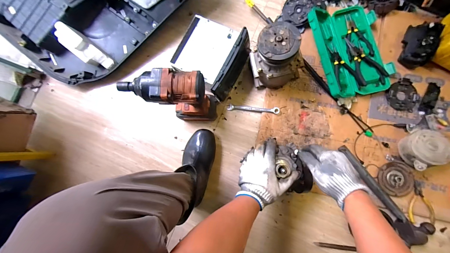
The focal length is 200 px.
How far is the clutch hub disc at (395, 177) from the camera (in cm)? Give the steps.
Opposite edges: (377, 179), (414, 179)
Physical size: about 11.0 cm
Size in pixels = 414 - 377 = 37 px
Depth = focal length * physical size / size in pixels = 200 * 11.0 / 37 = 59.5 cm
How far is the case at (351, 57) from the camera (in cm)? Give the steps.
Opposite edges: (341, 8), (366, 94)
Physical size: about 27.6 cm
Size in pixels = sqrt((366 - 341)^2 + (94 - 8)^2) = 90 px
Depth = focal length * physical size / size in pixels = 200 * 27.6 / 90 = 61.3 cm
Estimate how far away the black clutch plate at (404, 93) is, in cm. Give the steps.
Opposite edges: (385, 95), (419, 95)
Physical size: about 10.5 cm
Size in pixels = 419 - 385 = 34 px
Depth = focal length * physical size / size in pixels = 200 * 10.5 / 34 = 61.8 cm
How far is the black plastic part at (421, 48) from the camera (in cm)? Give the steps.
Opposite edges: (425, 22), (413, 68)
Physical size: about 14.3 cm
Size in pixels = sqrt((425 - 413)^2 + (68 - 22)^2) = 48 px
Depth = focal length * physical size / size in pixels = 200 * 14.3 / 48 = 59.6 cm
